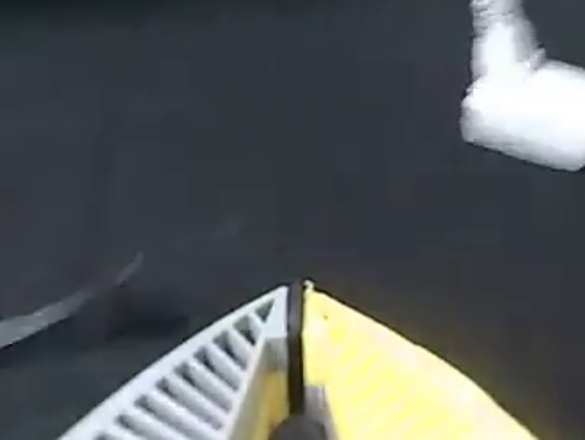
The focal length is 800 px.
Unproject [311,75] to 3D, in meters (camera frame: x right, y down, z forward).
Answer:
(0.008, -0.063, 0.345)

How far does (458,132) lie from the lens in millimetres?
310

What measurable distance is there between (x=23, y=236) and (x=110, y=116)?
0.226 feet

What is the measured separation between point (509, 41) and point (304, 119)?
86mm

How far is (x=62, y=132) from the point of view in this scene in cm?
33.1

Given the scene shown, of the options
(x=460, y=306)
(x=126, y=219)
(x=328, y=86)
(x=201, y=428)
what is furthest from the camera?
(x=328, y=86)

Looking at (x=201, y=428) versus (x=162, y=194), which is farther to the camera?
(x=162, y=194)

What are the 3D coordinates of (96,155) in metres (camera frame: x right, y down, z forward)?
(-0.076, -0.025, 0.319)

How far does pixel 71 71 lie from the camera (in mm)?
361

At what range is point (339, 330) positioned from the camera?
4.62 inches

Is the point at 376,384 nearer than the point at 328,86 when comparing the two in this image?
Yes

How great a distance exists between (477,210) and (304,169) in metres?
0.07

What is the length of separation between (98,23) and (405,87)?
0.15 m

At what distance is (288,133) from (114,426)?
229mm

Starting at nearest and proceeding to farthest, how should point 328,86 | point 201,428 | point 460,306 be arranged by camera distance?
point 201,428 → point 460,306 → point 328,86

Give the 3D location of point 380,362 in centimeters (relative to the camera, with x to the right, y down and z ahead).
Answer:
(1.2, 1.9, 10.9)

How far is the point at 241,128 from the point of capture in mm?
323

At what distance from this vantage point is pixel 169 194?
29.9 cm

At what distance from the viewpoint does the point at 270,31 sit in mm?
372

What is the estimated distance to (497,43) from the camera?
0.29 metres

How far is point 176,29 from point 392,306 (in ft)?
0.63

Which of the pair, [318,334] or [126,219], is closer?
[318,334]

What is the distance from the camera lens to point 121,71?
0.36m
